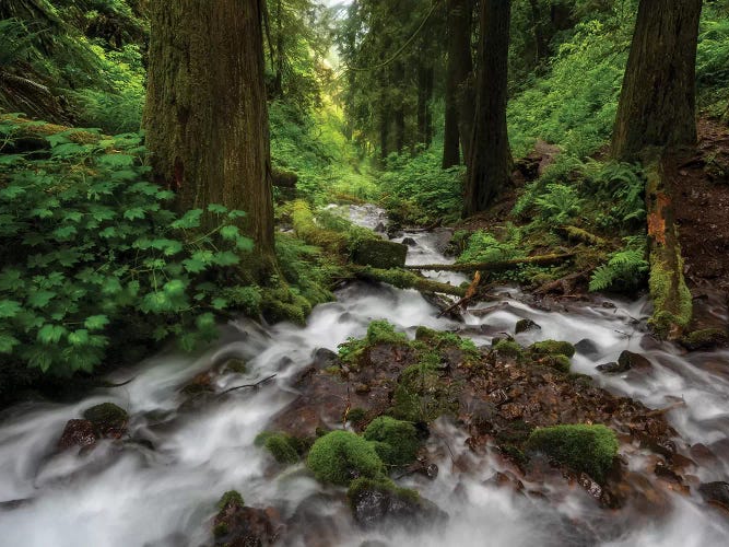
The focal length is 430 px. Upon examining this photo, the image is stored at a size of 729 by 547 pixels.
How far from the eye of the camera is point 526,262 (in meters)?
6.17

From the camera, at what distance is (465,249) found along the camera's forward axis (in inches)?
310

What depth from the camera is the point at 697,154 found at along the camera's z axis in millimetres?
6079

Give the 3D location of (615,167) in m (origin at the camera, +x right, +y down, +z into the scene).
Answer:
(3.84, -1.61, 6.45)

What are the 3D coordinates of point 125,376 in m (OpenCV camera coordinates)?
(-1.92, 0.83, 3.50)

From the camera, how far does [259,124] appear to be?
428 cm

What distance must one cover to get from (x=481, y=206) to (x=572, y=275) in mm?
4341

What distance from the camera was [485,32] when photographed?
861cm

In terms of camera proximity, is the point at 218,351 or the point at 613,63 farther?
the point at 613,63

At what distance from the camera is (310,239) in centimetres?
687

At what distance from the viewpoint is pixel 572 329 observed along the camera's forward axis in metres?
4.56

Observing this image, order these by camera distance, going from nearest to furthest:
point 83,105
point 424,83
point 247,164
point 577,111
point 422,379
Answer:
point 422,379 < point 247,164 < point 83,105 < point 577,111 < point 424,83

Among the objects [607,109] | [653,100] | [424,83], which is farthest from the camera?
[424,83]

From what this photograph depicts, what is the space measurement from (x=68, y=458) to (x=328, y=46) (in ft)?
32.7

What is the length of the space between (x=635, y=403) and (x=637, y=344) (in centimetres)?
109

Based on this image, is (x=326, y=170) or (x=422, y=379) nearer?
(x=422, y=379)

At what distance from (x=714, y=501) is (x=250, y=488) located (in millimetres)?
2673

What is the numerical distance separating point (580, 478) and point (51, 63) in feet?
25.1

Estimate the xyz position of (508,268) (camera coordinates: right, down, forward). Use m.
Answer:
(2.14, -0.07, 6.30)

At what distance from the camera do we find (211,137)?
392 centimetres

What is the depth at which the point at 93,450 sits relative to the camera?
9.31 ft

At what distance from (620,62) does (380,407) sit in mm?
15737
